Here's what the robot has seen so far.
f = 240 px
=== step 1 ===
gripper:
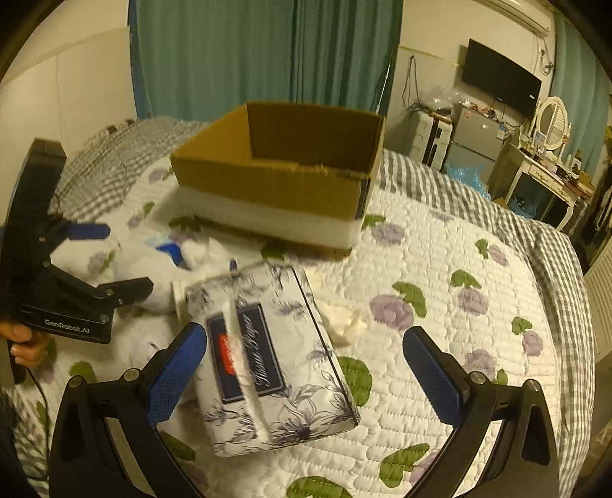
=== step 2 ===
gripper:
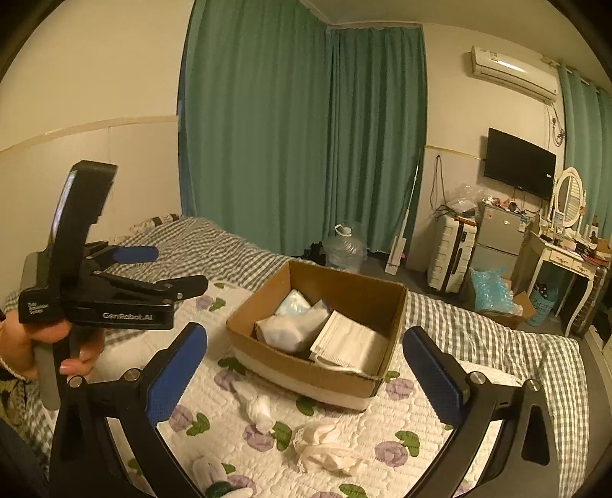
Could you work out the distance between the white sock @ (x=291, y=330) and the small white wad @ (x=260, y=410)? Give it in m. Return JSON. {"result_m": 0.132}
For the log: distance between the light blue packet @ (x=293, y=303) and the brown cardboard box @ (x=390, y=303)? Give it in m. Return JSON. {"result_m": 0.178}
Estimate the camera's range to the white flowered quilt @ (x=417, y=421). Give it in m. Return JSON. {"result_m": 0.257}
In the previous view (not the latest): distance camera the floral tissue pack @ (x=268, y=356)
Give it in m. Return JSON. {"result_m": 0.114}
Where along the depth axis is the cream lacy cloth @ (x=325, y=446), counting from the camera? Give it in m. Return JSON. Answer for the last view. {"result_m": 0.207}
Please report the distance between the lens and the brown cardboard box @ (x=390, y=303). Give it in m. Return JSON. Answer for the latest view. {"result_m": 0.387}
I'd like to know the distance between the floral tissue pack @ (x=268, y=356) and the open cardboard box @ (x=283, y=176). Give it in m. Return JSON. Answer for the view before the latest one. {"result_m": 0.145}
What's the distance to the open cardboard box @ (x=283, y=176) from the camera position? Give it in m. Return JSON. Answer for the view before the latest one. {"result_m": 0.194}
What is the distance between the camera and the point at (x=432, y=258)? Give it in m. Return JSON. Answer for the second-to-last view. {"result_m": 0.274}
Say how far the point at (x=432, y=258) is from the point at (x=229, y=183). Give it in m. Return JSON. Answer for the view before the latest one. {"result_m": 0.257}
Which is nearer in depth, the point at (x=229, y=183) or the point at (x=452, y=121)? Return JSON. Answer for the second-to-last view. {"result": "point at (x=229, y=183)"}
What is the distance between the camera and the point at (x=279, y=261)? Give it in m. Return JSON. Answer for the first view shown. {"result_m": 0.267}
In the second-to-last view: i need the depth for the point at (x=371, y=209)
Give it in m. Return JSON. {"result_m": 0.332}
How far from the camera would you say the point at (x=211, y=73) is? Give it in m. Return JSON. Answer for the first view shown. {"result_m": 0.989}
